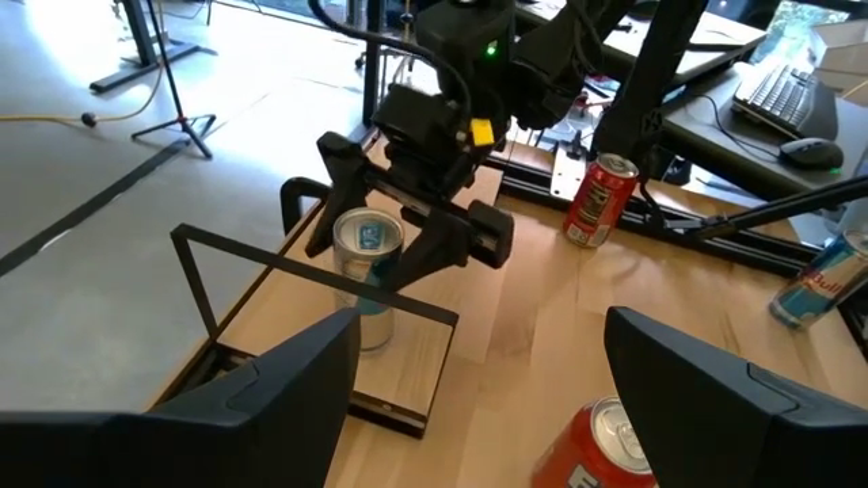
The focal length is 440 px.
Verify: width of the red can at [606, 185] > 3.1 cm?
yes
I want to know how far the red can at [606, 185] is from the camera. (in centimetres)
56.0 cm
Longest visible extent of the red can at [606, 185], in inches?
5.1 in
